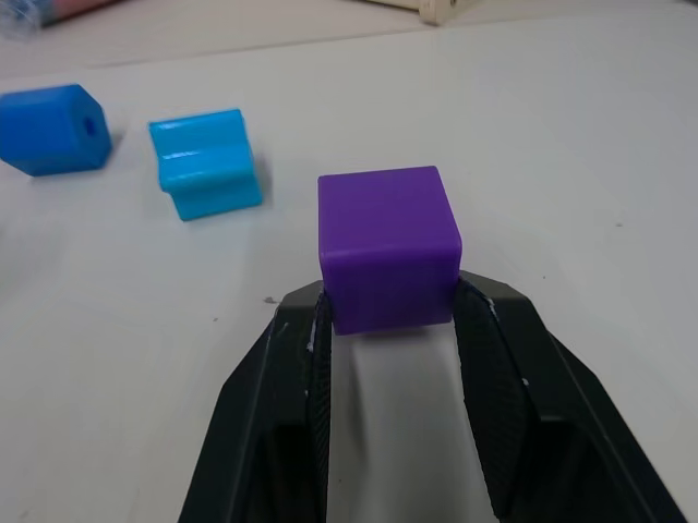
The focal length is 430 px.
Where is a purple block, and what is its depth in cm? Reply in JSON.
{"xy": [387, 247], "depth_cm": 8.7}
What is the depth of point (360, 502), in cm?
8.8
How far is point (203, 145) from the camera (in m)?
0.15
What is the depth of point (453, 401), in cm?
10.1
